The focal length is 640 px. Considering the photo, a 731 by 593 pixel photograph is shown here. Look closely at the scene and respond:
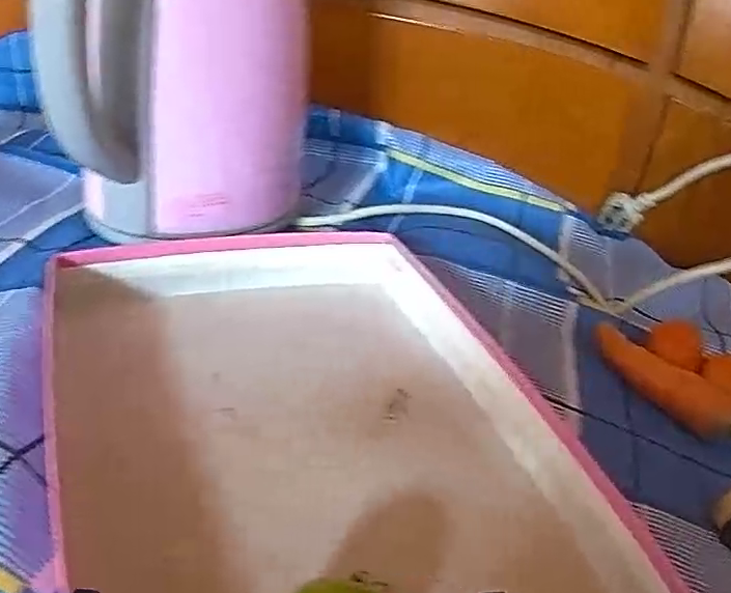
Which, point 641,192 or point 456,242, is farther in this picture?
point 641,192

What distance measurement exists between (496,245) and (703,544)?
243 millimetres

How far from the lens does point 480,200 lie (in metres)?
0.521

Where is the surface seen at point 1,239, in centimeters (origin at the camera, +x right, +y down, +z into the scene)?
(-23.0, -4.6, 36.2)

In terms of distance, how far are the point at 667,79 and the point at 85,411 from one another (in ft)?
1.623

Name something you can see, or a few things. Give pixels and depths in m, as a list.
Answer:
- pink-rimmed tray (501, 373): 0.274 m
- pink kettle (179, 31): 0.300 m

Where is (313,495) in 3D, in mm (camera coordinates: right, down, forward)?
(-18, 72, 224)

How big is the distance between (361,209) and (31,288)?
0.223 meters

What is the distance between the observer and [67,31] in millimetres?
246

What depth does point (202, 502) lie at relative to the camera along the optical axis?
0.210 metres

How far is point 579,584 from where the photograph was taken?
0.683 ft

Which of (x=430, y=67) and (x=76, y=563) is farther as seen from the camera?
(x=430, y=67)

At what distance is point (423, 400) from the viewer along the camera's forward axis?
28.4 cm

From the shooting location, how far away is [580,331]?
378mm

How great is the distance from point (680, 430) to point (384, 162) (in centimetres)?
31.4

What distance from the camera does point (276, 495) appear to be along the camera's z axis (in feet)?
0.722

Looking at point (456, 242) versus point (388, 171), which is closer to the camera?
point (456, 242)

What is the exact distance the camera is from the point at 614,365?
0.351 meters
